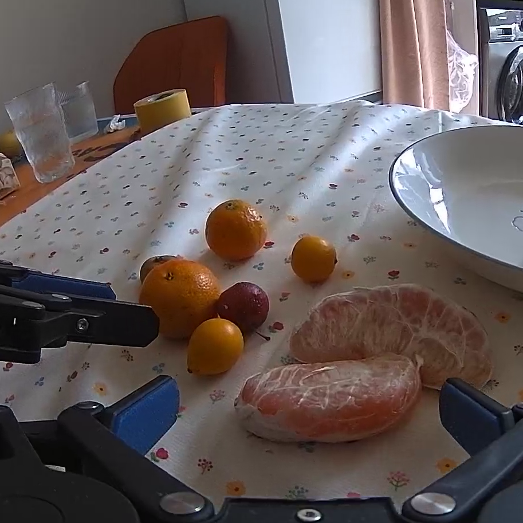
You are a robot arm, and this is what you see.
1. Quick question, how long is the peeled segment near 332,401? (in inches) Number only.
2.8
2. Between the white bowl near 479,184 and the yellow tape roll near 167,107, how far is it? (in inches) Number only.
17.2
